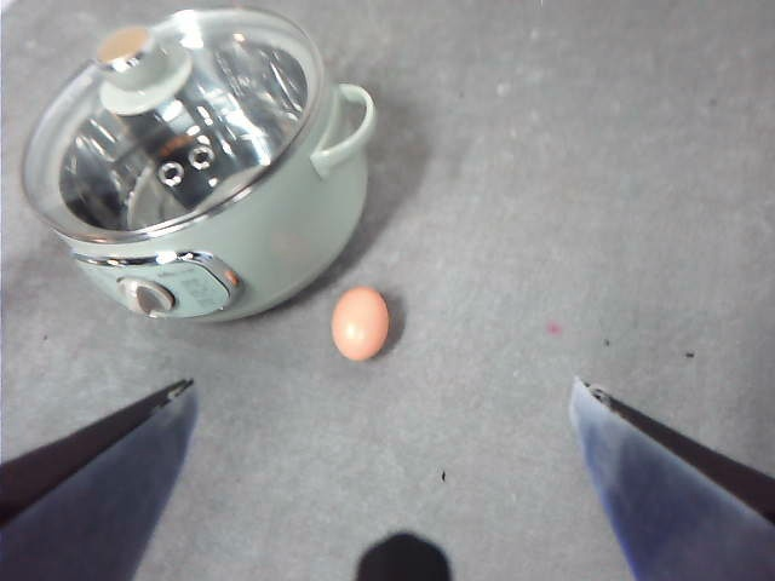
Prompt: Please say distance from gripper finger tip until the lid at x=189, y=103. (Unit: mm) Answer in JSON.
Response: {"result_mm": 416}

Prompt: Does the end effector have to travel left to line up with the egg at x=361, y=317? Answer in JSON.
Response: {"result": true}

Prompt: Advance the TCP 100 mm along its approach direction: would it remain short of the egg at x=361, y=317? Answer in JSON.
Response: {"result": true}

